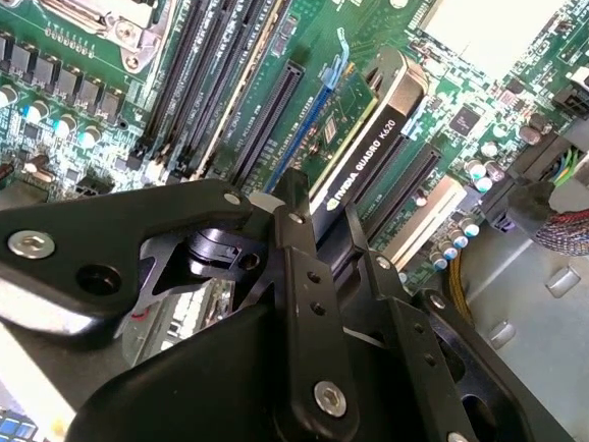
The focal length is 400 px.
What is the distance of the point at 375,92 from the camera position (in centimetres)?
13.6

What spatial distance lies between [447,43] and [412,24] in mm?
18

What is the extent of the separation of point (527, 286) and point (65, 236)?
7.82 inches

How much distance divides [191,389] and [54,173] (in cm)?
19.9

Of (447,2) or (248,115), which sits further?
(248,115)

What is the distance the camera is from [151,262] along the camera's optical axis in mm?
93

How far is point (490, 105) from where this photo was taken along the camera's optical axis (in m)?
0.20

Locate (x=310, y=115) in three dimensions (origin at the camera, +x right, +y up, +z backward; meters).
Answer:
(0.008, 0.052, -0.198)

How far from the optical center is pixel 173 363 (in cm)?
6.4

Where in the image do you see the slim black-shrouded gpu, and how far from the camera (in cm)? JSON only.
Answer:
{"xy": [367, 158], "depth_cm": 13.3}

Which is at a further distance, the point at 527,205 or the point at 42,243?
the point at 527,205

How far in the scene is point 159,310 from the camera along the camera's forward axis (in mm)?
212

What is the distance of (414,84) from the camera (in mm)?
128

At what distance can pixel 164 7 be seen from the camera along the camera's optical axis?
17.3 centimetres

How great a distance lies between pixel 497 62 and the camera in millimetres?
180

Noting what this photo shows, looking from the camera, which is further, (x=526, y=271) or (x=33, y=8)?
(x=526, y=271)

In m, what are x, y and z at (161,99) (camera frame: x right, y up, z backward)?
(-0.064, 0.059, -0.194)

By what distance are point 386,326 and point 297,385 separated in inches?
1.57
